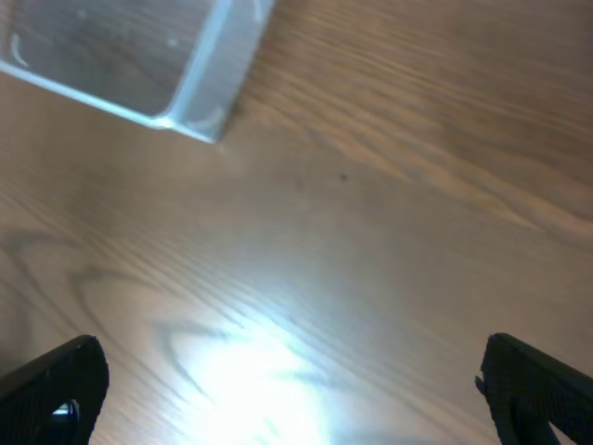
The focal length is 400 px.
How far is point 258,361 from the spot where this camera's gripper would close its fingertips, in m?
0.28

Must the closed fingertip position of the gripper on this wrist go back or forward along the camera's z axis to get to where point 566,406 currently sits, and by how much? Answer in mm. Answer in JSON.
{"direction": "back", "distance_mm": 26}

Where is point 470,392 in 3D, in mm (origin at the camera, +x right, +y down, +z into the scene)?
(138, 135, 322)

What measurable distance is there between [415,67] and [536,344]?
0.24 m

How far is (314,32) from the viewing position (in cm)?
36.3

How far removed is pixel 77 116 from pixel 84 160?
4.8 centimetres

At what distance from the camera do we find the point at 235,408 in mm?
361

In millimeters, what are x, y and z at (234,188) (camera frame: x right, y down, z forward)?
(-58, -32, 372)

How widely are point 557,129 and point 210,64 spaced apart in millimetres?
273

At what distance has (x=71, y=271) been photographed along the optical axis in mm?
406

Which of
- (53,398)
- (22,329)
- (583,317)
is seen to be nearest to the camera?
(53,398)

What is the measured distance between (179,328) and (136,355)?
5.4cm

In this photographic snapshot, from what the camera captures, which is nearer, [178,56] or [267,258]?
[267,258]

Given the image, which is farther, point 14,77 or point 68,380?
point 14,77

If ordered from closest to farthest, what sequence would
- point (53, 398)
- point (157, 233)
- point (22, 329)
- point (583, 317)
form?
point (53, 398)
point (583, 317)
point (157, 233)
point (22, 329)

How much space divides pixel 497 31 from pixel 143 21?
1.088 feet

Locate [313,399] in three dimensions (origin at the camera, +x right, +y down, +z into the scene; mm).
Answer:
(14, 154, 347)

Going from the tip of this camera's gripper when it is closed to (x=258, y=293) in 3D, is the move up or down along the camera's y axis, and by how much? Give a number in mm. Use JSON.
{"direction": "down", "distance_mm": 30}

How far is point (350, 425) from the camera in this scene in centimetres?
34.0

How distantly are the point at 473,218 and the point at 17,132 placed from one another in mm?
471

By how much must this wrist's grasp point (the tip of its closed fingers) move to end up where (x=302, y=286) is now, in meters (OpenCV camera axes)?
(0.007, 0.022, 0.260)

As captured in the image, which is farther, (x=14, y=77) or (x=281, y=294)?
(x=14, y=77)

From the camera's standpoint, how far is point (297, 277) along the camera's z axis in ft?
1.17

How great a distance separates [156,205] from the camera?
38.8 cm

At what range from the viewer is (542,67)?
0.32m

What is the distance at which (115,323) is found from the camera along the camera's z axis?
39.2 centimetres

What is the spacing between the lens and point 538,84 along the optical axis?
0.32m
